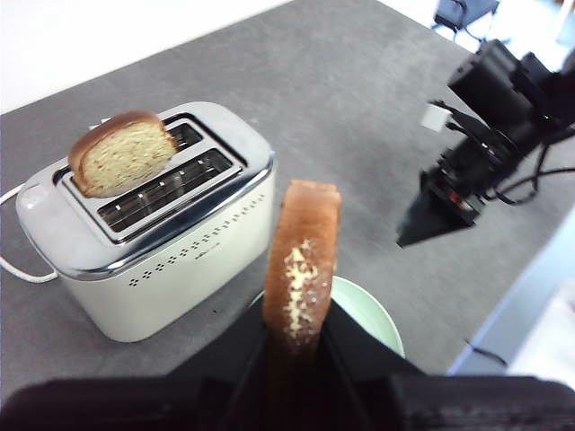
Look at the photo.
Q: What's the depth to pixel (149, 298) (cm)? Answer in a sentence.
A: From the lens, pixel (149, 298) is about 42.9 cm away.
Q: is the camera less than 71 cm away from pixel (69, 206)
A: yes
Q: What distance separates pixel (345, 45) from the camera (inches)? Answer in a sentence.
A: The distance from the camera to pixel (345, 45) is 36.8 in.
